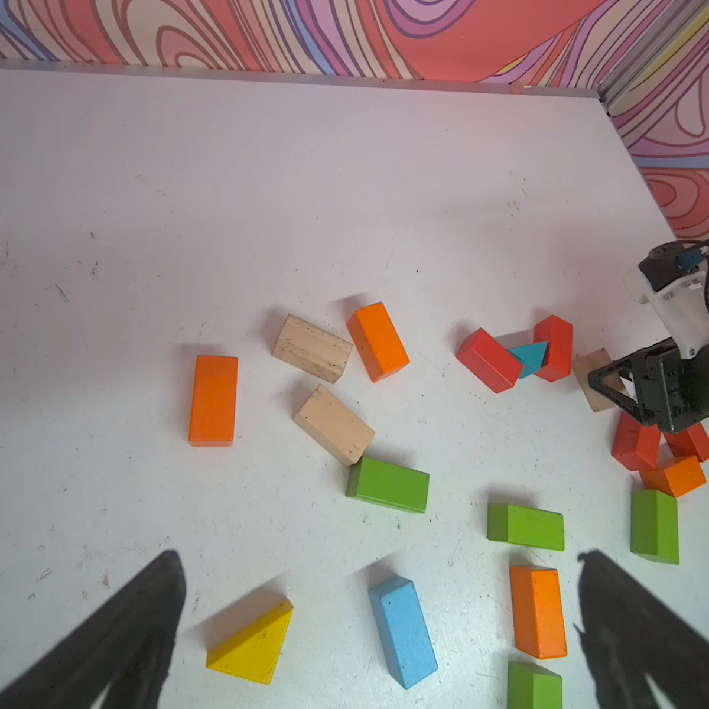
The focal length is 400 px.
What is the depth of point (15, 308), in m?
0.289
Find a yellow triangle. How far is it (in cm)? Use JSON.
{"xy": [245, 658], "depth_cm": 24.9}
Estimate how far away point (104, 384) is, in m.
0.292
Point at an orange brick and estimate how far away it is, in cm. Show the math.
Pixel: (371, 326)
Edge pixels: (361, 308), (392, 373)
Apparent span = √((392 - 361)² + (373 - 308)²) = 72 px
Real span ≈ 6.1 cm
Depth = focal length × real span / apparent span = 400 × 6.1 / 72 = 33.9 cm
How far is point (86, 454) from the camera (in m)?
0.275
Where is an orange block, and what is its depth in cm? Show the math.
Pixel: (217, 370)
Edge pixels: (192, 400), (235, 403)
Apparent span = √((235 - 192)² + (403 - 400)²) = 43 px
Real span ≈ 3.0 cm
Depth = focal length × real span / apparent span = 400 × 3.0 / 43 = 27.9 cm
